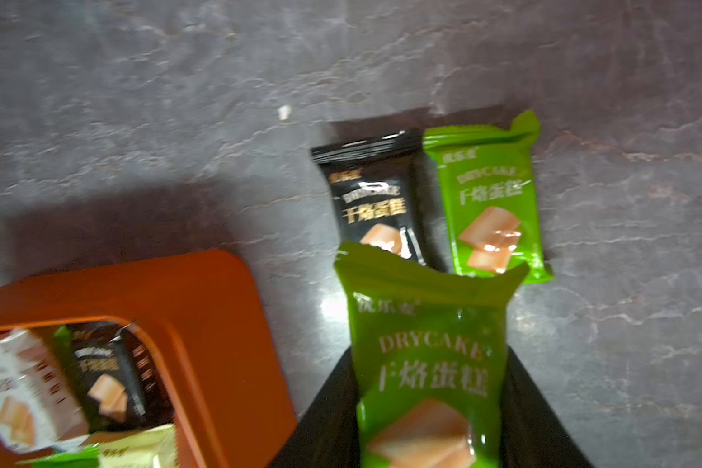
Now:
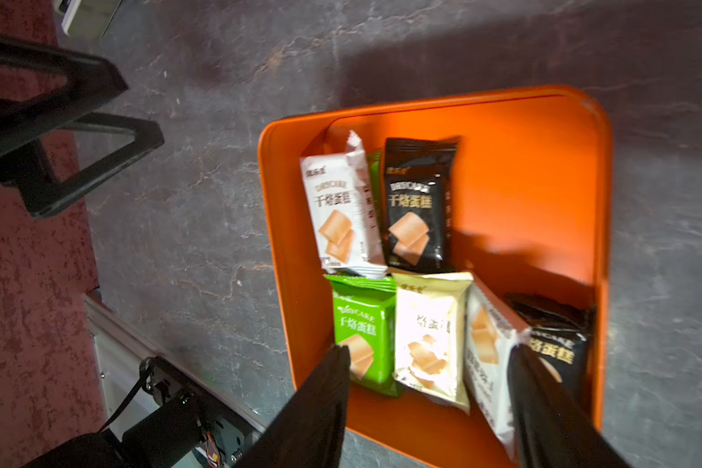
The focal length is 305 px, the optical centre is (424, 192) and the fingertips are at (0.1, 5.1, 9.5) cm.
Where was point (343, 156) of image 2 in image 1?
out of view
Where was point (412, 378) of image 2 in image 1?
out of view
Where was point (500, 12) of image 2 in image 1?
[146, 180]
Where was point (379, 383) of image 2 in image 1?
out of view
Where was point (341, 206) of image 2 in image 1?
[12, 392]
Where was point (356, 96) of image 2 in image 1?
[32, 254]
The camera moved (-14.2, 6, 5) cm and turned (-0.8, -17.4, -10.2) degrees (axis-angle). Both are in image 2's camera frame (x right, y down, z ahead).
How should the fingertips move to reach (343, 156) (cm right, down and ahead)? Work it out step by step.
In image 1: out of view, so can't triangulate
Depth by eye ≈ 19.2 cm
Right of the camera ≈ -5.1 cm
Down from the camera ≈ -2.1 cm
From the fingertips = (right, down, depth) − fingertips = (-5.1, -2.1, 19.2) − (0.1, 5.1, 9.5) = (-5.2, -7.2, 9.7) cm
Is that point where the fingertips would close? no
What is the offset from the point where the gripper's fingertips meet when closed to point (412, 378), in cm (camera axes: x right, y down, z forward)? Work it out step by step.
In image 1: out of view, so can't triangulate
Depth by eye ≈ 19.7 cm
Right of the camera ≈ -0.8 cm
Down from the camera ≈ 11.2 cm
From the fingertips = (right, down, depth) − fingertips = (-0.8, 11.2, 19.7) − (0.1, 5.1, 9.5) = (-0.9, 6.1, 10.2) cm
Is that point where the fingertips would close? no
